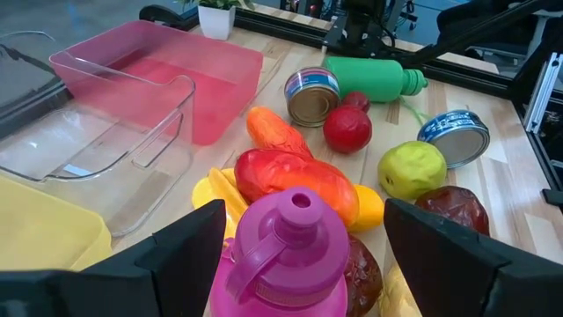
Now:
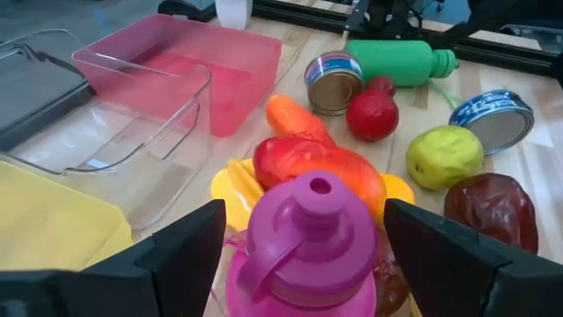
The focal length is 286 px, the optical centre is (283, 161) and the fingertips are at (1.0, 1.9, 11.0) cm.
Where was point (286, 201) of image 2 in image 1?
[270, 212]
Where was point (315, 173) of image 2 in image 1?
[296, 188]
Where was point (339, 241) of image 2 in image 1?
[316, 248]
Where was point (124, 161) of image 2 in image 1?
[108, 169]
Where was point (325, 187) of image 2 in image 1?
[305, 201]
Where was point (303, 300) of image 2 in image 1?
[285, 301]
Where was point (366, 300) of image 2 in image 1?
[338, 302]
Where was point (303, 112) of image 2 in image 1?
[282, 124]
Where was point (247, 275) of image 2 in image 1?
[235, 279]
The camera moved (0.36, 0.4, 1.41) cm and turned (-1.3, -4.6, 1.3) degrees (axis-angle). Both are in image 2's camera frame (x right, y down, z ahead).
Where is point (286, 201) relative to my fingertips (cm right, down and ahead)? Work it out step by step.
Match in image 1: (270, 212)
Lens distortion: small
With the camera's turn undone = (270, 212) rotated by (1.3, 4.6, -1.3) degrees = (294, 205)
Parallax in x = 294 - 286 = 8 px, too small to triangulate
Estimated depth ~ 10.3 cm
Right of the camera = (x - centre x) * depth / focal length = (286 - 283) * 10.3 / 286 = 0.1 cm
Down from the camera = (y - centre y) * depth / focal length = (201 - 161) * 10.3 / 286 = 1.4 cm
From the fingertips = (right, down, depth) - fingertips = (0.1, 1.4, 10.3) - (1.0, 1.9, 11.0) = (-0.9, -0.5, -0.7) cm
Would closing now pinch that exact spot? yes
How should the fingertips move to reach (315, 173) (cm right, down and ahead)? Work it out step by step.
Match in image 1: (296, 188)
Lens distortion: small
With the camera's turn undone = (296, 188) rotated by (1.3, 4.6, -1.3) degrees = (320, 181)
Parallax in y = 181 - 173 = 8 px, too small to triangulate
Estimated depth ~ 9.1 cm
Right of the camera = (x - centre x) * depth / focal length = (315 - 283) * 9.1 / 286 = 1.0 cm
Down from the camera = (y - centre y) * depth / focal length = (173 - 161) * 9.1 / 286 = 0.4 cm
From the fingertips = (right, down, depth) - fingertips = (1.0, 0.4, 9.1) - (1.0, 1.9, 11.0) = (0.0, -1.5, -1.9) cm
Would closing now pinch that exact spot? no
